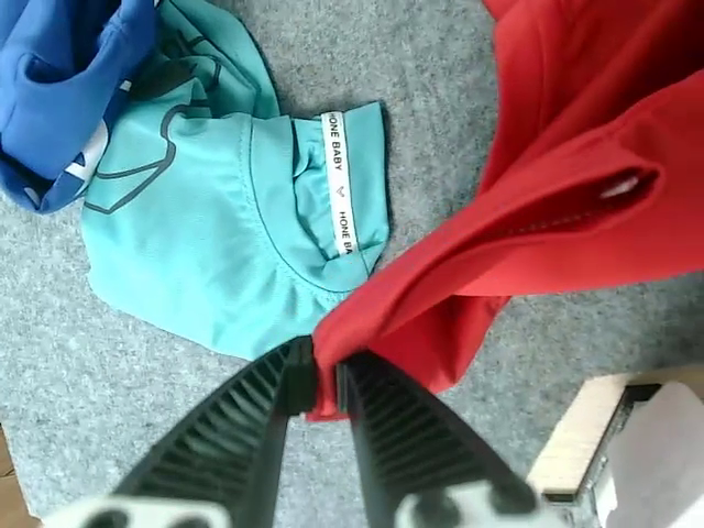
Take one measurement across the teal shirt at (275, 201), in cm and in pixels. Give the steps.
Real span: about 13.7 cm
Opposite edges: (112, 137), (384, 244)
Span in the image = sqrt((384 - 112)^2 + (244 - 137)^2) = 292 px
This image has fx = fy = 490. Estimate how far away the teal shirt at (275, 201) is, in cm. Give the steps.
Depth = focal length * real span / span in the image = 490 * 13.7 / 292 = 23.0 cm
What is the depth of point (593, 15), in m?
0.186
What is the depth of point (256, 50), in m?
0.252
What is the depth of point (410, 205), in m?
0.238
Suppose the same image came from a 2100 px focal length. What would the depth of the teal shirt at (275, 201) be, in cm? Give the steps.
Depth = focal length * real span / span in the image = 2100 * 13.7 / 292 = 98.5 cm
